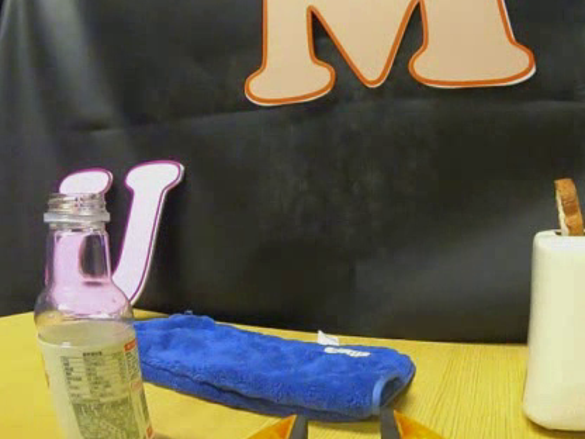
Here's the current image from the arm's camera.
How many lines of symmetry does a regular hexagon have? A regular hexagon has six lines of symmetry.
quick check: the point at (x=557, y=384) or the point at (x=509, y=176) closer to cam? Tell me briefly. The point at (x=557, y=384) is the nearer one.
What's the range from the camera to the point at (x=331, y=397)? Tell me briefly. Approximately 356 mm.
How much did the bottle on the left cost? Can't tell from the photo
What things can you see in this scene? A bottle, folded cloth, toaster with bread, cut-out letters, table and backdrop
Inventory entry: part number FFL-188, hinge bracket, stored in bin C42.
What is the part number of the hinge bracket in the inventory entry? FFL-188
How far is the blue towel near (x=273, y=367) from where the picture was taken? Tell me briefly. The depth is 420 mm.
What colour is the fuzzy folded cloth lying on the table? Blue
